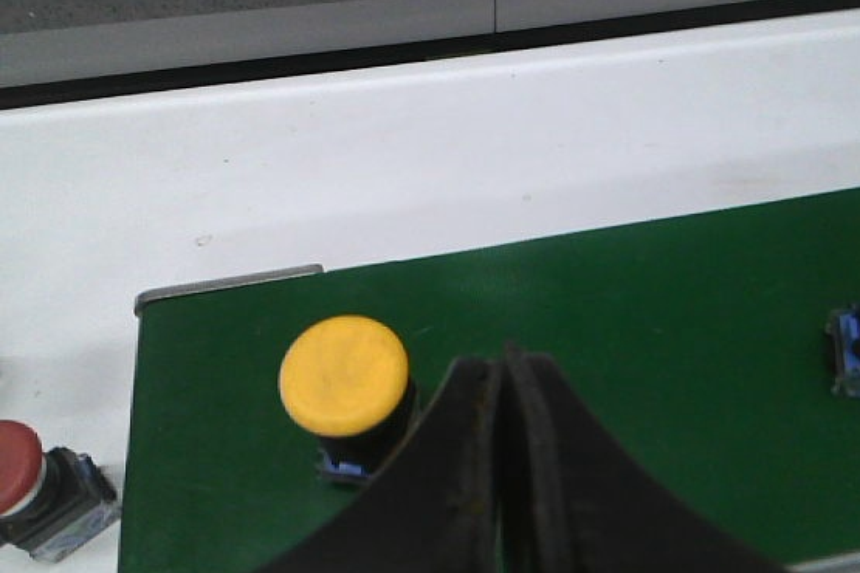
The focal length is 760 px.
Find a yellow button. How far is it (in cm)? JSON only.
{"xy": [346, 367], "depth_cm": 23.9}
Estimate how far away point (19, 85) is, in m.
0.466
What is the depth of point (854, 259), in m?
0.325
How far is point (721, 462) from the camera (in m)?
0.281
